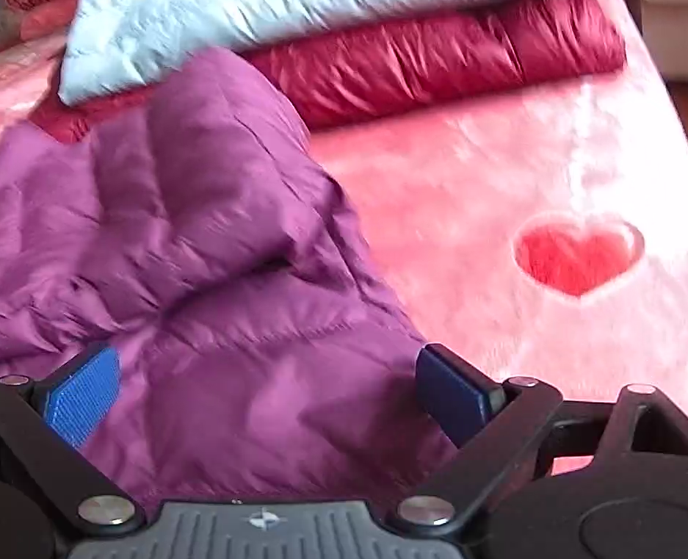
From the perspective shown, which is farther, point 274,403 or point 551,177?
point 551,177

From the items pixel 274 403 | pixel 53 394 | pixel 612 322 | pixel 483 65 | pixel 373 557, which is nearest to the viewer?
pixel 373 557

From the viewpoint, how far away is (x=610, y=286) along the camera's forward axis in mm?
195

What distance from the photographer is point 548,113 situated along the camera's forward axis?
0.30 m

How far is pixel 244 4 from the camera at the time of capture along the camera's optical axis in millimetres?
318

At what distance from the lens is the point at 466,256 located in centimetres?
22.9

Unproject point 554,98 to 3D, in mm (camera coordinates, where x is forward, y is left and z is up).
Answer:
(317, -137, 112)

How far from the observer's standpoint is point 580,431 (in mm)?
88

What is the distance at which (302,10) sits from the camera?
0.31m

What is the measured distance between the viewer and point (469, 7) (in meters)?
0.31

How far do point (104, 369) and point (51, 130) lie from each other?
0.34m

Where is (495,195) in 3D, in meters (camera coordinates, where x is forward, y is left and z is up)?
(0.258, -0.075, 0.039)

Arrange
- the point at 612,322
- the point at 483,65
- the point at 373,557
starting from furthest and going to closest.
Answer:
the point at 483,65
the point at 612,322
the point at 373,557

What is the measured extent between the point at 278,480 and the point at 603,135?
0.824 ft

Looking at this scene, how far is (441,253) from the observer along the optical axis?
234 mm

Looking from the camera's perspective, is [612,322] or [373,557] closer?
[373,557]

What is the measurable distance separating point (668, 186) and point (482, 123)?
12.1cm

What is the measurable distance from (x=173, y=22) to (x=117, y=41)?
0.05 m

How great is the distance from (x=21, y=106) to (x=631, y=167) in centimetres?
76.4

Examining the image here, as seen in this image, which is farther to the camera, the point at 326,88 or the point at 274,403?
the point at 326,88

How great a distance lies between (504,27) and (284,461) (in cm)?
29.1

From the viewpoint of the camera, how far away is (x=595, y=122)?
0.29 meters

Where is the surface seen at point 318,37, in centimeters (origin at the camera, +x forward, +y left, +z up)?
(32.3, 1.4, 15.3)
